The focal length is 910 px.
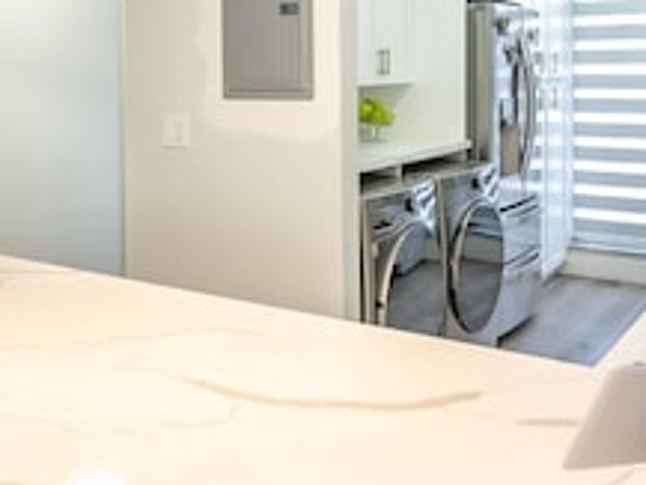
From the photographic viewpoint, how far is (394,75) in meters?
4.24

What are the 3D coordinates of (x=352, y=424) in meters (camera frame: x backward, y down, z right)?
(-1.22, 0.23, 0.03)

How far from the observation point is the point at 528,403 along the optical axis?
4.31ft

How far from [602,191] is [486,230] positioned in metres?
2.30

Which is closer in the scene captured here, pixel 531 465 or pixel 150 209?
pixel 531 465

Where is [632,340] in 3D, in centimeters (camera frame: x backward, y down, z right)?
(-163, 16, 51)

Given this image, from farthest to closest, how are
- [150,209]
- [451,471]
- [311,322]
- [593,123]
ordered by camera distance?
[593,123] > [150,209] > [311,322] > [451,471]

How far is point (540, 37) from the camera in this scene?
17.5 feet

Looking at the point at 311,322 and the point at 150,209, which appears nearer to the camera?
the point at 311,322

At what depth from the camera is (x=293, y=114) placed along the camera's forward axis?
3043 mm

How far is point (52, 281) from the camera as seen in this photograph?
1.99 m

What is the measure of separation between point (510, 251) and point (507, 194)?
275 millimetres

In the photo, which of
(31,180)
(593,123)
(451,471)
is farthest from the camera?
(593,123)

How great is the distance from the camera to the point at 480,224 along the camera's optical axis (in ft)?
13.3

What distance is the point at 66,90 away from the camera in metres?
4.36

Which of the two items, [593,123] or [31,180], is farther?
[593,123]

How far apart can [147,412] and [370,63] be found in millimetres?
2999

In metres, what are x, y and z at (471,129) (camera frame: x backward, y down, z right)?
(-4.32, -0.55, 0.69)

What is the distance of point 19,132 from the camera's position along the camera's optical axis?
4135 mm

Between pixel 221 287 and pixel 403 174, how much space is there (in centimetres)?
96

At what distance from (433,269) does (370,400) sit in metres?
2.37

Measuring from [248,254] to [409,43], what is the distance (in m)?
1.69

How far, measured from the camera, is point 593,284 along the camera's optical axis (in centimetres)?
592
